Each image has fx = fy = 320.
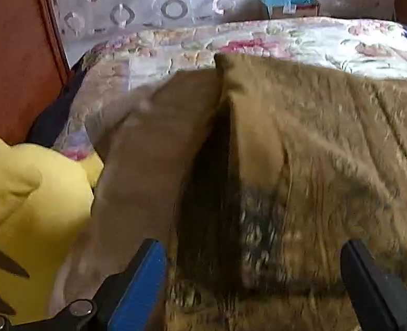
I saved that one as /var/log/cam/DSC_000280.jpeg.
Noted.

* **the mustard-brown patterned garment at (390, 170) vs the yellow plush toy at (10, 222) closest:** mustard-brown patterned garment
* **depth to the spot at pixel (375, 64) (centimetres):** 89.3
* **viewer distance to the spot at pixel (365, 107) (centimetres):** 22.2
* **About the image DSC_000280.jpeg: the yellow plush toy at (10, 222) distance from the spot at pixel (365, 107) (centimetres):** 38.3
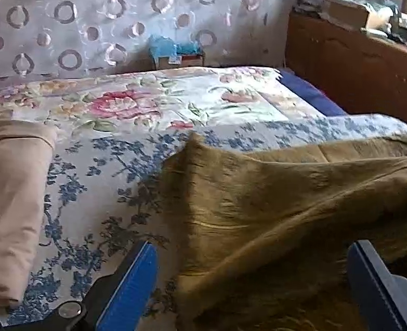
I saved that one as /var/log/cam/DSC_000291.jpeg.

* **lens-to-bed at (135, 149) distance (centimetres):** 35.2
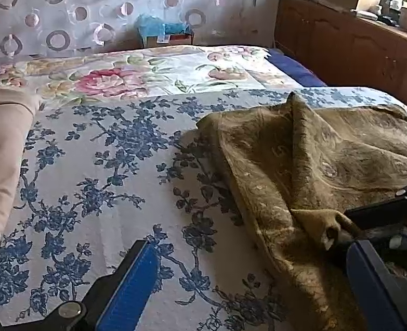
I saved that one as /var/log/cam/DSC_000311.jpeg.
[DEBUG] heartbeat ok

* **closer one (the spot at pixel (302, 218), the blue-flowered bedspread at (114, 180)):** spot at pixel (302, 218)
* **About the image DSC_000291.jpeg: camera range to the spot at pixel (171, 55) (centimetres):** 180.9
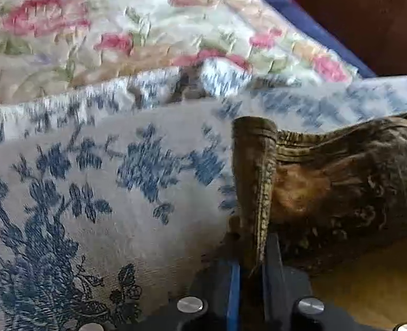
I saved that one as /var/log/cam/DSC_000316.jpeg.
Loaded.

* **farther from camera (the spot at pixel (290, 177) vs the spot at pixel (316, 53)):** spot at pixel (316, 53)
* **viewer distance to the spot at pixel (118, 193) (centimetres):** 15.8
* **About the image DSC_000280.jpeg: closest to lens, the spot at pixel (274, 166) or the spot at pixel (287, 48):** spot at pixel (274, 166)
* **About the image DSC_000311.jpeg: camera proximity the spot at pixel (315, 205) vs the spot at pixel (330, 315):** spot at pixel (330, 315)
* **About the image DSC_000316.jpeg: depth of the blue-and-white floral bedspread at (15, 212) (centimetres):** 14.0
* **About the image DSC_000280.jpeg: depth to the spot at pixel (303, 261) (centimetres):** 13.9
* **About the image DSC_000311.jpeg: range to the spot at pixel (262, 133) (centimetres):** 29.4
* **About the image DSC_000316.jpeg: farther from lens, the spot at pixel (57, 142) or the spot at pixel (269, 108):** spot at pixel (269, 108)
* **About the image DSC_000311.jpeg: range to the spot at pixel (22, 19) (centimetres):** 154.6
